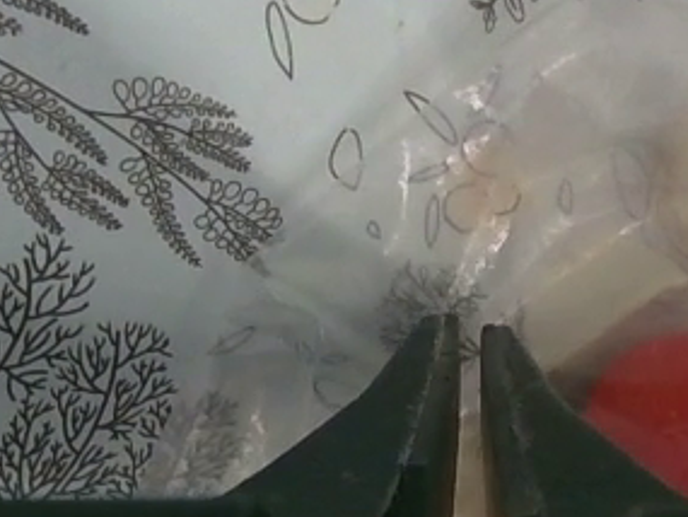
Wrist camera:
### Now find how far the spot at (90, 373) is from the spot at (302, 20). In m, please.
0.057 m

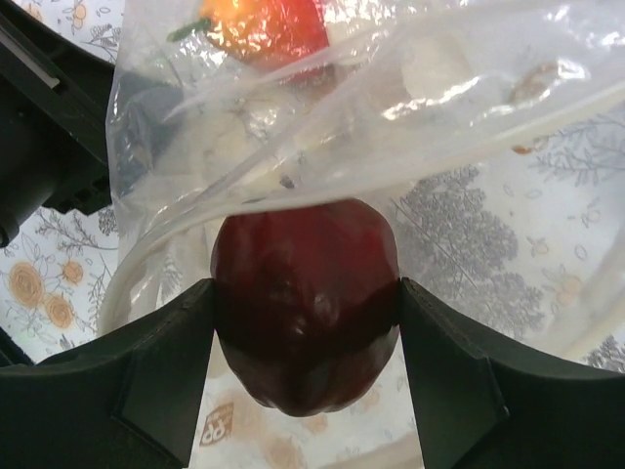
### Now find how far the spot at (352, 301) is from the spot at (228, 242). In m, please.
0.047 m

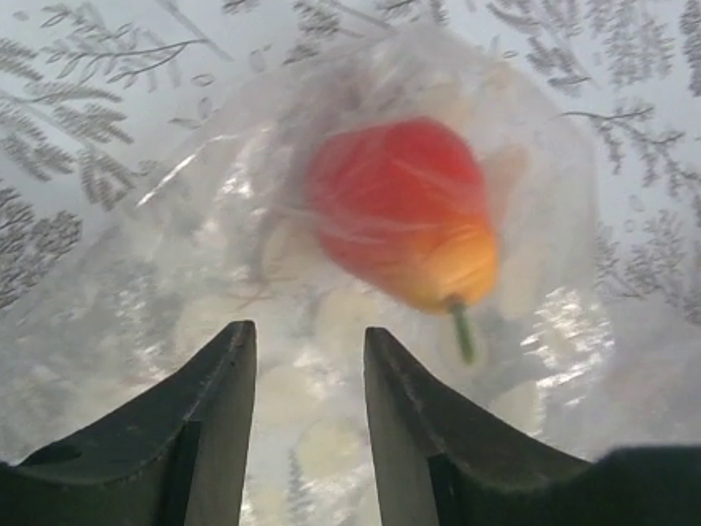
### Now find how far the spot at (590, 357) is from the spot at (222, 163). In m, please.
0.213 m

